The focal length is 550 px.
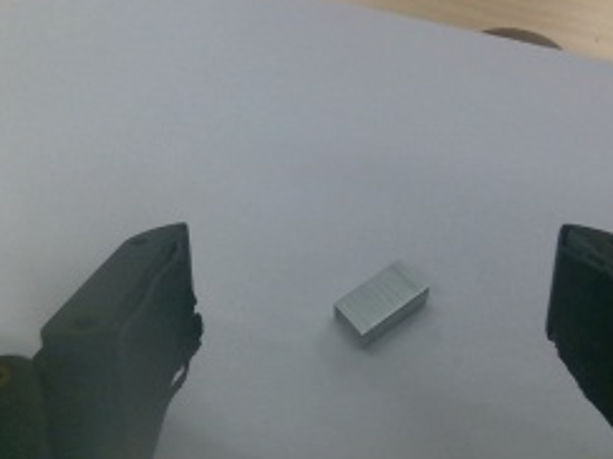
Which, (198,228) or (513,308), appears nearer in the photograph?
(513,308)

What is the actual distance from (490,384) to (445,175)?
7.5 cm

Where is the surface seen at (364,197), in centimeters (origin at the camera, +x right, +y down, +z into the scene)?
(1.9, -1.1, 18.2)

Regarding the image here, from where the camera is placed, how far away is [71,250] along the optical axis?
0.574ft

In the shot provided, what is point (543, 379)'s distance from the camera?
13.9 centimetres

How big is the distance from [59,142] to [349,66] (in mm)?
117

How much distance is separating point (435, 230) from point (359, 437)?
6.9 cm

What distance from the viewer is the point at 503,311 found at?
0.500 ft

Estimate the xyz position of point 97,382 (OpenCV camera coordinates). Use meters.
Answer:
(-0.025, 0.018, 0.065)

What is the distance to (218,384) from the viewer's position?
0.14 metres

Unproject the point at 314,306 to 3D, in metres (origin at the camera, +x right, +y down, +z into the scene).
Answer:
(0.002, 0.022, 0.157)

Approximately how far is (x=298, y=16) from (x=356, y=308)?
0.16 m

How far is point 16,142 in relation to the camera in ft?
0.69

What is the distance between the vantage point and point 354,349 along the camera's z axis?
0.15 m

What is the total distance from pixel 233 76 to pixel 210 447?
14.8cm

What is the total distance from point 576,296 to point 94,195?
15.5 cm

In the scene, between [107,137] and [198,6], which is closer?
[107,137]

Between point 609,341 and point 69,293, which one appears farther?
point 69,293

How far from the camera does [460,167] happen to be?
0.616 ft

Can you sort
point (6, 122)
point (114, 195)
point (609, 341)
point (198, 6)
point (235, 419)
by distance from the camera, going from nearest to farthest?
point (609, 341), point (235, 419), point (114, 195), point (6, 122), point (198, 6)

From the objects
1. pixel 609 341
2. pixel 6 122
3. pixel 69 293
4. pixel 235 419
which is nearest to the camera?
pixel 609 341

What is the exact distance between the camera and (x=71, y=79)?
0.761 ft

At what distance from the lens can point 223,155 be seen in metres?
0.20
